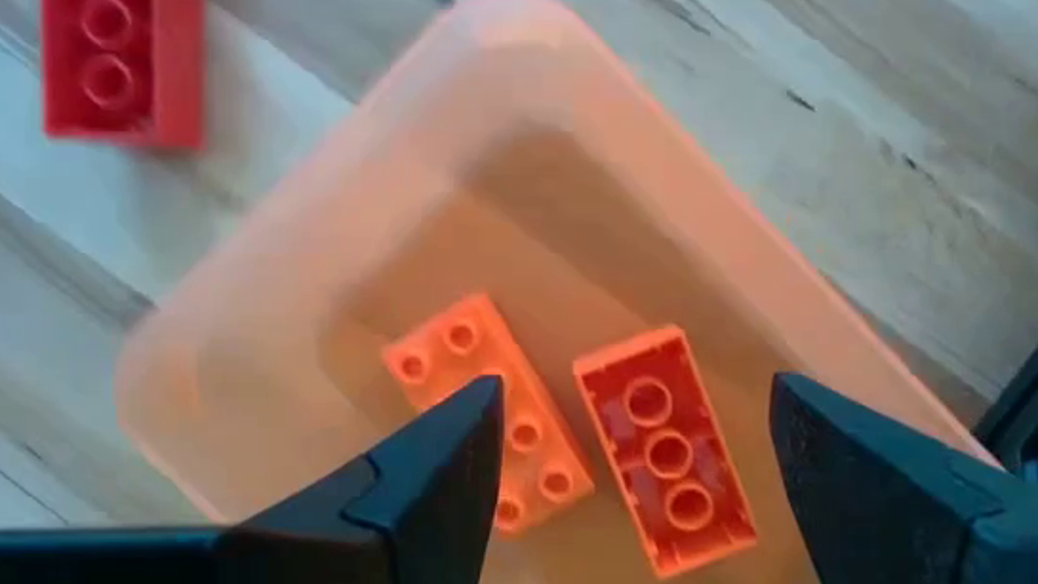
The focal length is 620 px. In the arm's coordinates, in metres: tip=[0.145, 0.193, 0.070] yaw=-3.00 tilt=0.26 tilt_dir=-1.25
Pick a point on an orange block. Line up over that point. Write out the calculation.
Orange block: at (638, 377)
Going straight down, the gripper lands at: (634, 354)
Gap right in the image ≈ 0.001 m
Gap up in the image ≈ -0.006 m
Image right, in the arm's axes = (cos(yaw), sin(yaw)) = (cos(-3.00), sin(-3.00)) = (-0.990, -0.141)
Image up, in the arm's axes = (-sin(yaw), cos(yaw)) = (0.141, -0.990)
Move = gap right · image right + gap up · image up = 0.001 · (-0.990, -0.141) + (-0.006) · (0.141, -0.990) = (-0.002, 0.006) m
Goal = tip + move = (0.145, 0.193) + (-0.002, 0.006) = (0.143, 0.199) m
Length of the move = √((-0.002)² + 0.006²) = 0.006 m
Lined up to begin with (within 0.02 m)? 0.006 < 0.02, so yes
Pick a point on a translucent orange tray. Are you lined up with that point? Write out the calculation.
Translucent orange tray: at (507, 179)
Going straight down, the gripper lands at: (634, 354)
Gap right in the image ≈ -0.038 m
Gap up in the image ≈ 0.045 m
Image right, in the arm's axes = (cos(yaw), sin(yaw)) = (cos(-3.00), sin(-3.00)) = (-0.990, -0.141)
Image up, in the arm's axes = (-sin(yaw), cos(yaw)) = (0.141, -0.990)
Move = gap right · image right + gap up · image up = -0.038 · (-0.990, -0.141) + 0.045 · (0.141, -0.990) = (0.044, -0.039) m
Goal = tip + move = (0.145, 0.193) + (0.044, -0.039) = (0.189, 0.154) m
Length of the move = √(0.044² + (-0.039)²) = 0.059 m
Lined up (within 0.02 m)? 0.059 ≥ 0.02, so no
